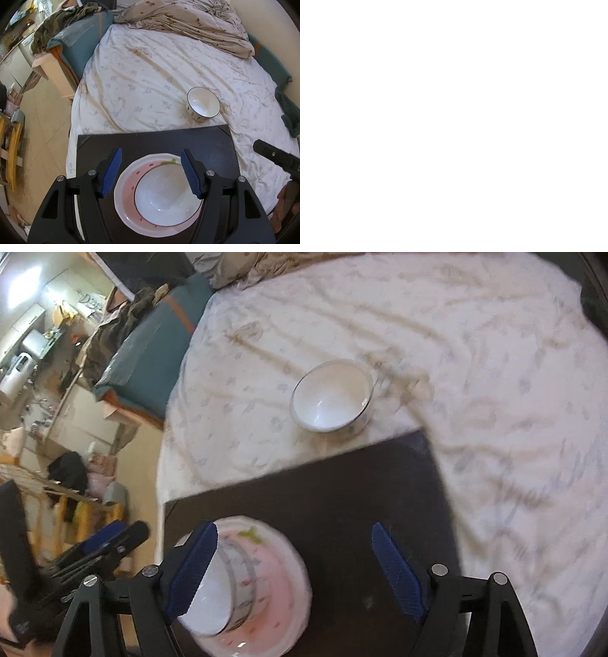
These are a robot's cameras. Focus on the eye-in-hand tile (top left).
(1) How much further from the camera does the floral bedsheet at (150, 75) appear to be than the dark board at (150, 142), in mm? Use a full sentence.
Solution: The extra depth of the floral bedsheet at (150, 75) over the dark board at (150, 142) is 117mm.
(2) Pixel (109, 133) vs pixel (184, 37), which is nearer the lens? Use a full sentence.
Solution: Looking at pixel (109, 133) and pixel (184, 37), what sits nearer the lens is pixel (109, 133).
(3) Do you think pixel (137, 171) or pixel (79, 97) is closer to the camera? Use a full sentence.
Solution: Looking at pixel (137, 171) and pixel (79, 97), the camera sits closer to pixel (137, 171).
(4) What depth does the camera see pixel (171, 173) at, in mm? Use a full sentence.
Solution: Judging by eye, pixel (171, 173) is 168mm from the camera.
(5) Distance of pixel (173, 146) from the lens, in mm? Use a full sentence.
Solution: The camera sees pixel (173, 146) at a depth of 301mm.
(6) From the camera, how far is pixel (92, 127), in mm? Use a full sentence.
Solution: Measured from the camera, pixel (92, 127) is 308mm away.
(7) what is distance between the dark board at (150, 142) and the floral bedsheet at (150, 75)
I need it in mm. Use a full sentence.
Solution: The estimated distance from the floral bedsheet at (150, 75) to the dark board at (150, 142) is 260mm.
